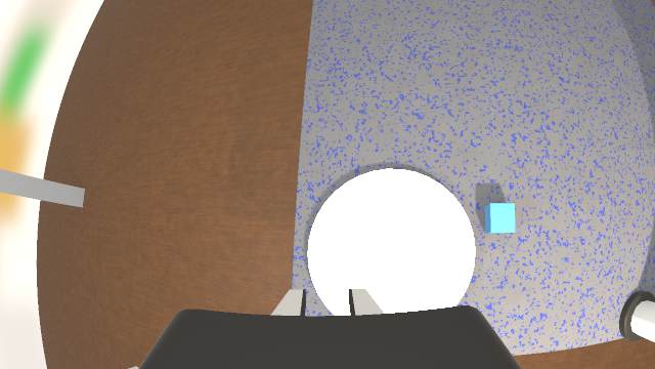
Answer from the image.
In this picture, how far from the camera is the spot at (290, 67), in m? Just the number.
1.552
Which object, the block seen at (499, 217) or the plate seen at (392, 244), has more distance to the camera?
plate
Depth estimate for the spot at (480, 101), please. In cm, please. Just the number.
43.0
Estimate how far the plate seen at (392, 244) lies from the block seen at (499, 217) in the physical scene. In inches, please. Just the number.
6.6
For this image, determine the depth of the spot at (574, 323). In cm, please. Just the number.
31.3
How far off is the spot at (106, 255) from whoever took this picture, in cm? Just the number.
183.3
